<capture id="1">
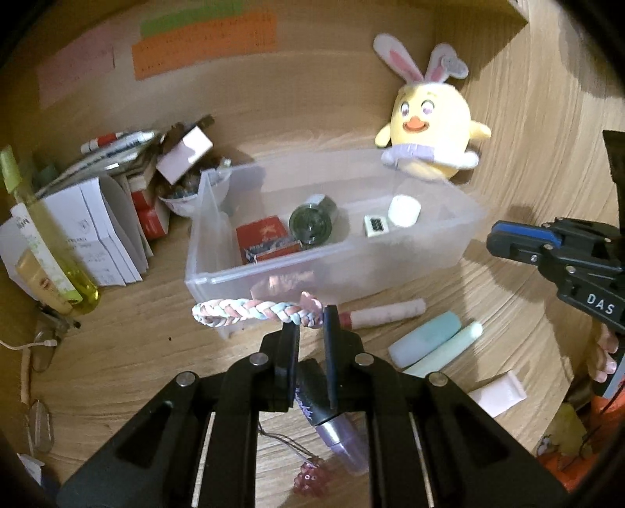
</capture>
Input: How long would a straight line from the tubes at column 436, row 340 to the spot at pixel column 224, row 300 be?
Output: Around 15.8 centimetres, point to point.
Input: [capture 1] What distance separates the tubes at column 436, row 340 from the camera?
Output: The camera is 16.3 centimetres from the tubes at column 436, row 340.
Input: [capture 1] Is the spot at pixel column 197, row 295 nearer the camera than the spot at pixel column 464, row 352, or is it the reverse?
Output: The spot at pixel column 197, row 295 is nearer.
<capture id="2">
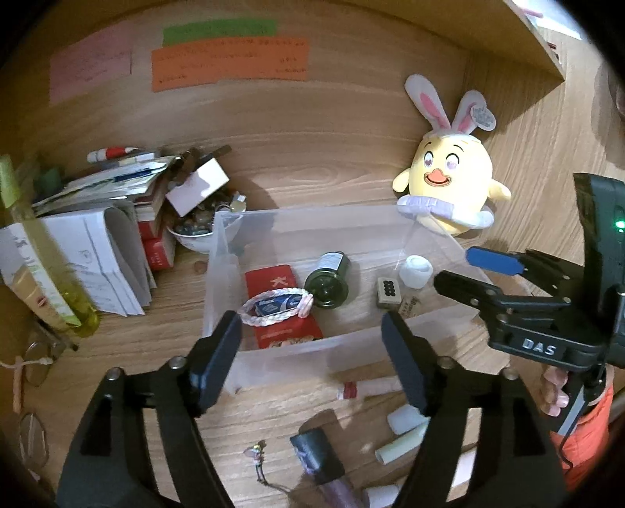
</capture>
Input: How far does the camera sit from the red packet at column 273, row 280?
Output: About 26.3 centimetres.
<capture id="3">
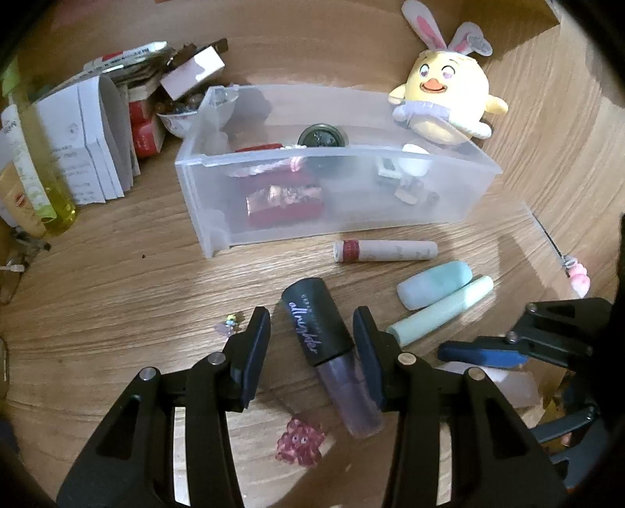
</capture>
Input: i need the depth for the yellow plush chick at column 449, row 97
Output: Estimated at 25.6 centimetres.
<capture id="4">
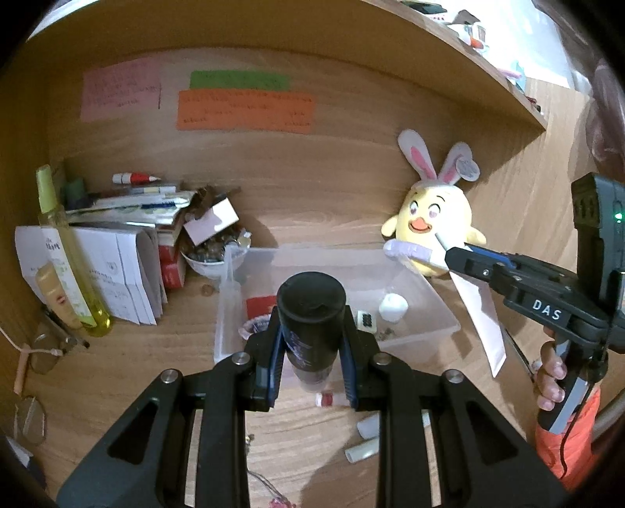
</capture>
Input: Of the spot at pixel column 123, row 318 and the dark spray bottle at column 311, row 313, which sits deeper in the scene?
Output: That would be the spot at pixel column 123, row 318.
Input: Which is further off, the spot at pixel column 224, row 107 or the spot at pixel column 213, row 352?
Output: That would be the spot at pixel column 224, row 107.
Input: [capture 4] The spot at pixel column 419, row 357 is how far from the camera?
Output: Roughly 25.1 centimetres from the viewpoint.
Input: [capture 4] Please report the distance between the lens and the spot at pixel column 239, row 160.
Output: The spot at pixel column 239, row 160 sits about 33.5 centimetres away.
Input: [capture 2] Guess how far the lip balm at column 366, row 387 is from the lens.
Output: 17.3 centimetres or so.
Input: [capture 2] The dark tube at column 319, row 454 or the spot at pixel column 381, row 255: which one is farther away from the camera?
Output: The spot at pixel column 381, row 255 is more distant.
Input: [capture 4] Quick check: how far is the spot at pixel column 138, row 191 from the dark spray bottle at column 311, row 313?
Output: It comes to 32.0 centimetres.
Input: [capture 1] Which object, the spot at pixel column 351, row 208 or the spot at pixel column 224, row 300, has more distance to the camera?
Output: The spot at pixel column 351, row 208 is farther.
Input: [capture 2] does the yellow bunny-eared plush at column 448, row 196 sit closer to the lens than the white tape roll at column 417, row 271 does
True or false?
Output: false
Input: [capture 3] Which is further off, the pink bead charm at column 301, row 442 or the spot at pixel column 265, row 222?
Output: The spot at pixel column 265, row 222 is deeper.
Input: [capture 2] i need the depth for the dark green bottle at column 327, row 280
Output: Roughly 21.4 centimetres from the viewpoint.
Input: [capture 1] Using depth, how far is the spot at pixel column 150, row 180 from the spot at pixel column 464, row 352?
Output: Roughly 37.6 centimetres.
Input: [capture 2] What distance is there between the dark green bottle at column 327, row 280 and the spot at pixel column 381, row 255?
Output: Somewhere around 13.7 centimetres.
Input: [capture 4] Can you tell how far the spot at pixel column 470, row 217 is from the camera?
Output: I'd say 35.6 centimetres.
